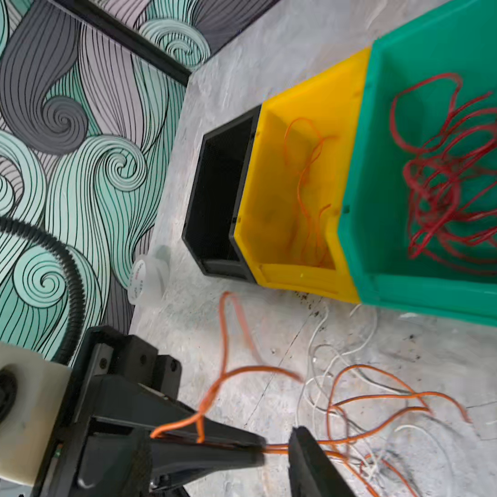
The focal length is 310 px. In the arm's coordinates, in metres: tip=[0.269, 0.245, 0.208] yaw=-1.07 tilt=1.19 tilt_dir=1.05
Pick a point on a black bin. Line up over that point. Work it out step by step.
Black bin: at (227, 144)
Going straight down, the gripper lands at: (451, 431)
Error right in the image ≈ -0.147 m
Error up in the image ≈ 0.327 m
Image right, in the arm's axes = (cos(yaw), sin(yaw)) = (cos(-1.07), sin(-1.07)) = (0.480, -0.877)
Image up, in the arm's axes = (-sin(yaw), cos(yaw)) = (0.877, 0.480)
Move = error right × image right + error up × image up = -0.147 × (0.480, -0.877) + 0.327 × (0.877, 0.480) = (0.216, 0.286) m
New position = tip + move = (0.269, 0.245) + (0.216, 0.286) = (0.485, 0.531) m
Distance to move = √(0.216² + 0.286²) = 0.358 m
Lined up to begin with (within 0.02 m)? 0.358 ≥ 0.02, so no
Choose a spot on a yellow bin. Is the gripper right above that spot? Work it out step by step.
Yellow bin: at (287, 243)
Going straight down, the gripper lands at: (451, 431)
Error right in the image ≈ -0.103 m
Error up in the image ≈ 0.180 m
Image right, in the arm's axes = (cos(yaw), sin(yaw)) = (cos(-1.07), sin(-1.07)) = (0.480, -0.877)
Image up, in the arm's axes = (-sin(yaw), cos(yaw)) = (0.877, 0.480)
Move = error right × image right + error up × image up = -0.103 × (0.480, -0.877) + 0.180 × (0.877, 0.480) = (0.108, 0.177) m
New position = tip + move = (0.269, 0.245) + (0.108, 0.177) = (0.377, 0.422) m
Distance to move = √(0.108² + 0.177²) = 0.207 m
Lined up (within 0.02 m)? 0.207 ≥ 0.02, so no
